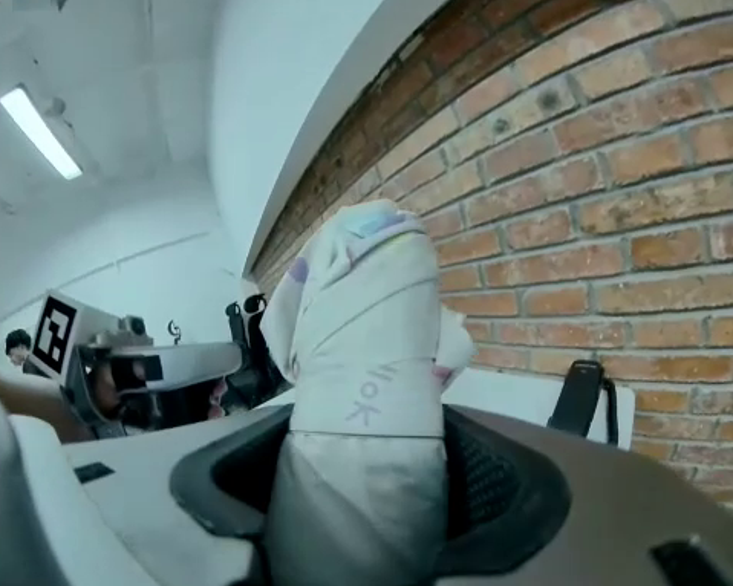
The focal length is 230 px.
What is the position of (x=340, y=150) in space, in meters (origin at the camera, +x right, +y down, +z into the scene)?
(-0.077, -0.413, 0.607)

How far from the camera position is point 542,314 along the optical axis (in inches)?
13.24

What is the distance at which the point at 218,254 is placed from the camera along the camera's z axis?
2503mm

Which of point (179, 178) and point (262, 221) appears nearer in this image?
point (262, 221)

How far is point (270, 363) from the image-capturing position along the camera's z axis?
1.74 meters

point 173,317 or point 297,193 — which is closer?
point 297,193

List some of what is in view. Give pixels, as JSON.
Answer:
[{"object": "folded umbrella", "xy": [358, 349]}]

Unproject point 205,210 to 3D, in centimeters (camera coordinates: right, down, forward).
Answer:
(-197.4, -100.6, 242.7)

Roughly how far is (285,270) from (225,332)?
169.3cm

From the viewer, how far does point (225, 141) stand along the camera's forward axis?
47.29 inches

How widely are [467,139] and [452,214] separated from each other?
0.458ft

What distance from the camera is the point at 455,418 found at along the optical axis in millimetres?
76

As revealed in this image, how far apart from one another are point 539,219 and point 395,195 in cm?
31.5

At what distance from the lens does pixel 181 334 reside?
220.9 centimetres

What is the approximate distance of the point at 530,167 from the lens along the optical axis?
27.7 centimetres

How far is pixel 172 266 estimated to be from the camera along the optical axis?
2.21 m

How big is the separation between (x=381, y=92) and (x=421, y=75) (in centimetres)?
11.5
